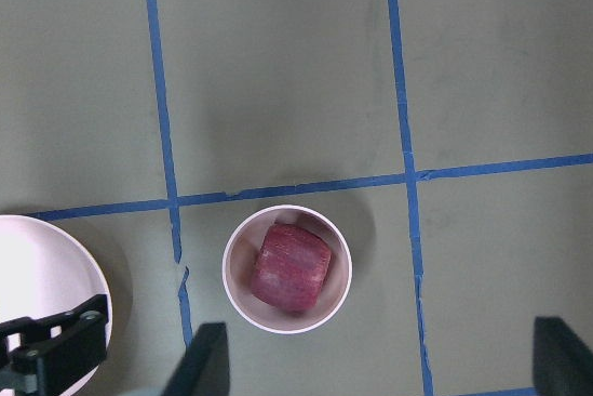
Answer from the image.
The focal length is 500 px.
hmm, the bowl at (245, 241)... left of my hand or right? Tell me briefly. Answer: Measured against the claw, the bowl at (245, 241) lies left.
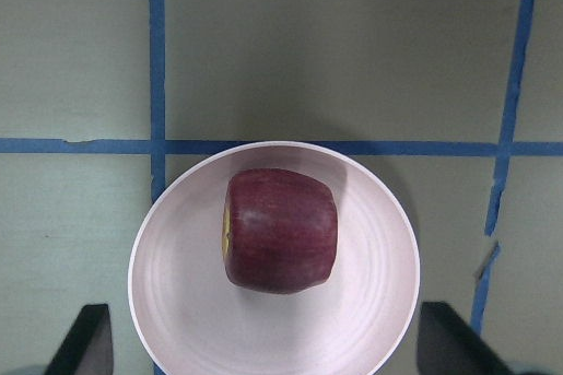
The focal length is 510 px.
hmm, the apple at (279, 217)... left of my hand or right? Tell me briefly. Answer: Measured against the claw, the apple at (279, 217) lies right.
